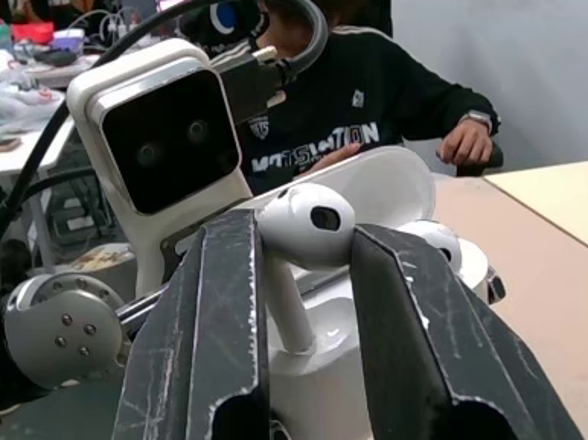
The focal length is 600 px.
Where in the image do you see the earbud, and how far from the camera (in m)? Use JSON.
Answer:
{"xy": [303, 235], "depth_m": 0.098}

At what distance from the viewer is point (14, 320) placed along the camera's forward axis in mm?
271

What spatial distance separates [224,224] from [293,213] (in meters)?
0.014

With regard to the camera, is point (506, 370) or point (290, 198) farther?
point (290, 198)

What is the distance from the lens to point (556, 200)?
2.206ft

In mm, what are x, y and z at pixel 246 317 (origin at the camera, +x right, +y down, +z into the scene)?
(-5, 11, 68)

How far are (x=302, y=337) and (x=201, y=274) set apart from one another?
0.052 meters

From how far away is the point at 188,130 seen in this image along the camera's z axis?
18.9 centimetres

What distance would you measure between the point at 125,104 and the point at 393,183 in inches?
3.17

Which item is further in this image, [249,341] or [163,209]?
[163,209]

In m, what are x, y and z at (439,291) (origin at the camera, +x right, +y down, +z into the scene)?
(0.017, 0.009, 0.073)

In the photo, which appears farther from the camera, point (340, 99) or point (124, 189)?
point (340, 99)

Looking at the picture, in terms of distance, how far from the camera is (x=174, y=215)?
196 millimetres

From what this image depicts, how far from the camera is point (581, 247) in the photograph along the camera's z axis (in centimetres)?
57.1

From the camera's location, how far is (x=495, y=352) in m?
0.067

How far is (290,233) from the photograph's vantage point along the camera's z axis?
0.099 meters

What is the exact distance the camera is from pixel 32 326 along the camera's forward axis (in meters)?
0.269

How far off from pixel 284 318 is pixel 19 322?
0.199 metres
